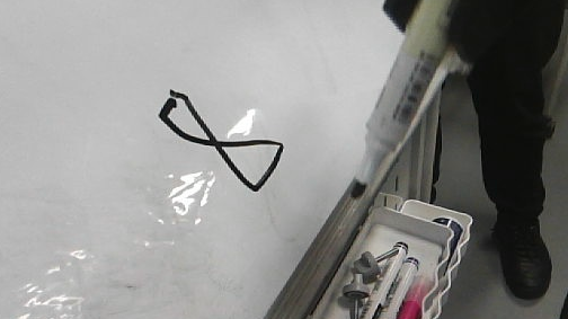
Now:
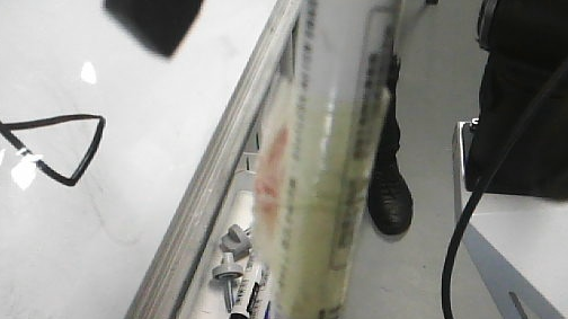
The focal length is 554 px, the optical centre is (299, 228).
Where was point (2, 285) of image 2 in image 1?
[204, 252]
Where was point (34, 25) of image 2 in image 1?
[245, 73]
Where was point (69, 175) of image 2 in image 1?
[254, 183]
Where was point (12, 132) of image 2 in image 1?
[223, 148]
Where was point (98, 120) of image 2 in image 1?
[279, 146]
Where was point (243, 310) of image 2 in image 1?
out of view
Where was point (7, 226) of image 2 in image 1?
[212, 212]
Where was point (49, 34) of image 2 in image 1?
[254, 80]
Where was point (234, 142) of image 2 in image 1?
[379, 175]
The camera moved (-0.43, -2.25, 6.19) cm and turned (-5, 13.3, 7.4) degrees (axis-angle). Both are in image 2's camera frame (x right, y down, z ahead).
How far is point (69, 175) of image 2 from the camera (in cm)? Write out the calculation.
In image 1: (254, 183)
Lens distortion: small
Without the rotation = (254, 183) rotated by (5, -13.3, -7.4) degrees = (109, 146)
Parallax in x = 109 - 69 = 40 px
Pixels from centre = 109 - 299 = -190 px
Depth = (focal length × move right - pixels from centre × move ahead) / parallax = (554 × (-0.43) - (-190) × 6.19) / 40 = (-238.22 - (-1176.1)) / 40 = 937.88 / 40 = 23.4 cm
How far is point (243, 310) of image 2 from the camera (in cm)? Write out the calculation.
In image 1: out of view, so can't triangulate
Depth by eye ≈ 43.3 cm
